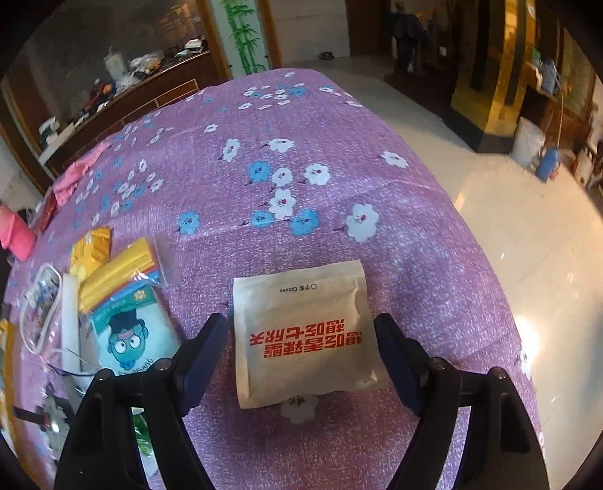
Relative to the camera, the beige paper packet at (x=301, y=362) sits at a depth of 10.8 cm.
A string stretched from the teal cartoon packet at (x=131, y=336) to the beige paper packet at (x=301, y=362) would measure 10.2 cm.
The camera is separated from the teal cartoon packet at (x=131, y=336) by 10.5 cm.
Seen from the camera, the purple flowered tablecloth at (x=285, y=143) lies at a depth of 18.6 cm.
